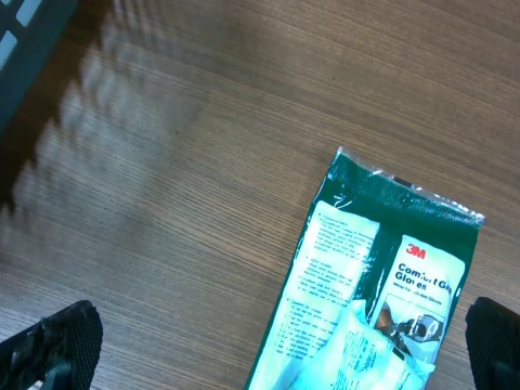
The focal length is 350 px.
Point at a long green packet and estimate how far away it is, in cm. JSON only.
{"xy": [384, 254], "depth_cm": 26.8}
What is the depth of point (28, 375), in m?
0.068
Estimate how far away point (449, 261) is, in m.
0.274
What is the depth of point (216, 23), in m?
0.304
